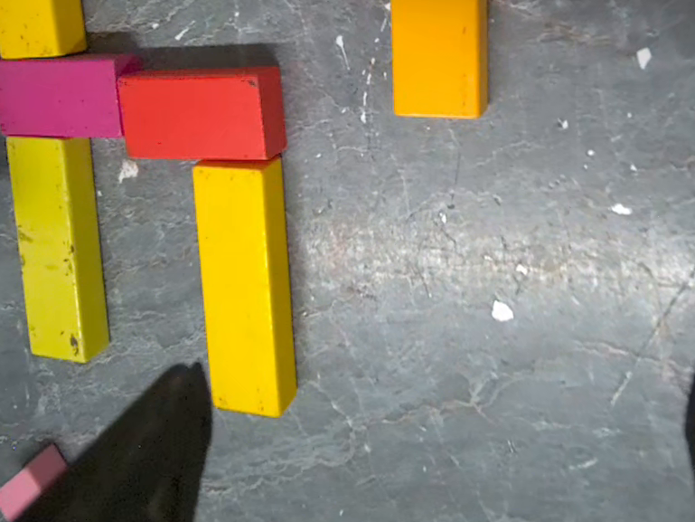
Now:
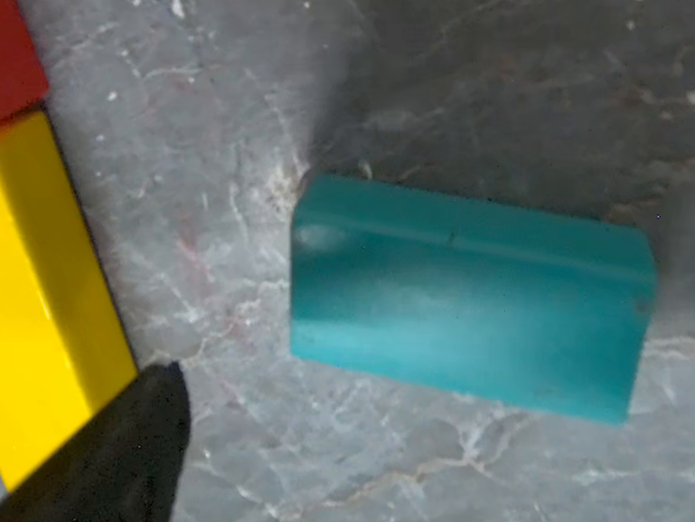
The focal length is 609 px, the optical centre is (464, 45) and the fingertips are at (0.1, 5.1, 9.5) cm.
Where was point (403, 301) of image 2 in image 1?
[451, 298]
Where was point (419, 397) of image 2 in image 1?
[450, 357]
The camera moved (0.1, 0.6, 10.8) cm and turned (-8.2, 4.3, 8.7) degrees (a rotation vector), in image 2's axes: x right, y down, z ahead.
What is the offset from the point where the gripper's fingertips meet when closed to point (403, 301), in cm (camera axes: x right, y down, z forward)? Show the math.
Match in image 1: (451, 298)
Lens distortion: small, but non-square pixels can throw off triangulation
Depth ≈ 10.3 cm
Right of the camera ≈ -1.0 cm
Down from the camera ≈ 4.0 cm
From the fingertips = (right, down, depth) - fingertips = (-1.0, 4.0, 10.3) - (0.1, 5.1, 9.5) = (-1.1, -1.1, 0.8) cm
Would the fingertips close on that exact spot? maybe
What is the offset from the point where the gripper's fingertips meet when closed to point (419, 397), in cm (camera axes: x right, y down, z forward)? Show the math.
Match in image 1: (450, 357)
Lens distortion: small
Corrected for the turn = (450, 357) rotated by (8.2, -4.3, -8.7) degrees = (445, 256)
Disparity in y = 256 - 397 = -141 px
Pixels from centre = 256 - 45 = 211 px
Depth = (focal length * move down - pixels from centre * move ahead) / disparity = (609 * 0.6 - 211 * 10.8) / (-141) = (365.4 - 2278.8) / (-141) = -1913.4 / (-141) = 13.6 cm
Right of the camera ≈ -1.0 cm
Down from the camera ≈ 7.3 cm
From the fingertips = (right, down, depth) - fingertips = (-1.0, 7.3, 13.6) - (0.1, 5.1, 9.5) = (-1.1, 2.2, 4.1) cm
Would the fingertips close on that exact spot? no
